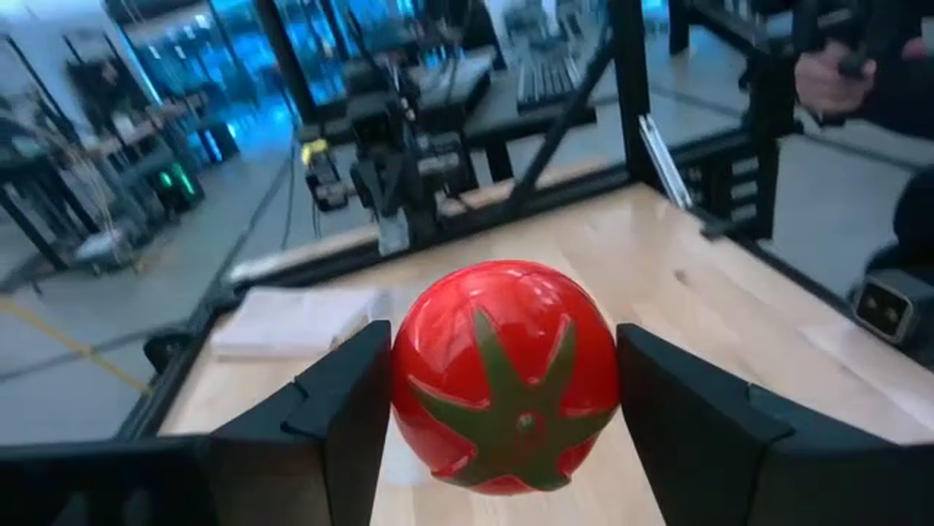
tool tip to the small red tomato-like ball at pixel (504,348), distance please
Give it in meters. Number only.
0.017
